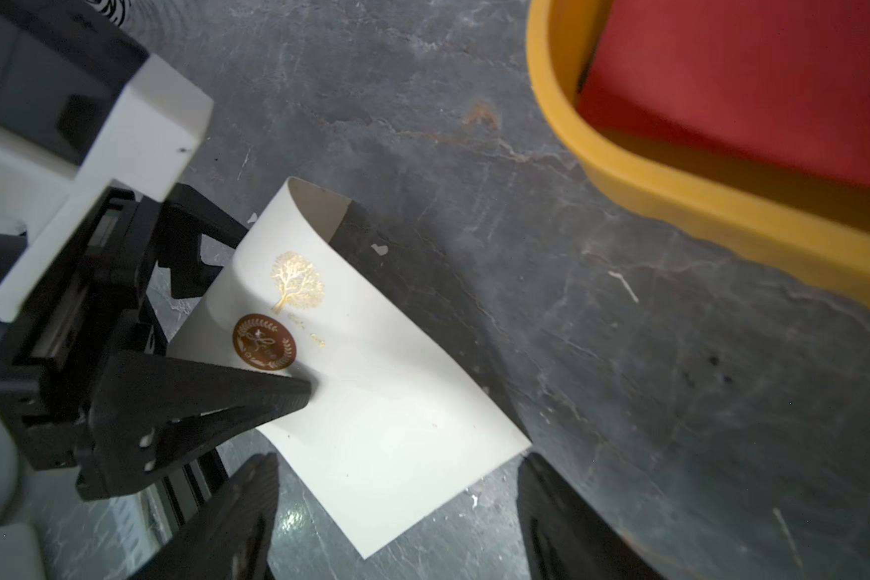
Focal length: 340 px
1. Scanning the camera image from right to left, does the gold tree show up later than the gripper? Return JSON.
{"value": "yes"}
2. After a horizontal flip of the picture, which one should I tell a viewer is the rightmost, the red envelope at pixel (x=756, y=74) or the gold tree? Return JSON.
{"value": "the gold tree"}
3. Going by the picture, should the red envelope at pixel (x=756, y=74) be shifted left or right to make it less off-centre? Return JSON.
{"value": "left"}
4. Which side should I shove the storage box at pixel (x=676, y=199) from, left or right, so it slides out of the frame across the closer side edge? Return JSON.
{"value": "left"}
5. If the camera fired its flash, would the white envelope at pixel (x=393, y=421) catch more of that light than the red envelope at pixel (x=756, y=74)? Return JSON.
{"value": "no"}
6. Which of the white envelope at pixel (x=393, y=421) or the red envelope at pixel (x=756, y=74) sits with a smaller gap to the image's upper border? Return JSON.
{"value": "the red envelope"}
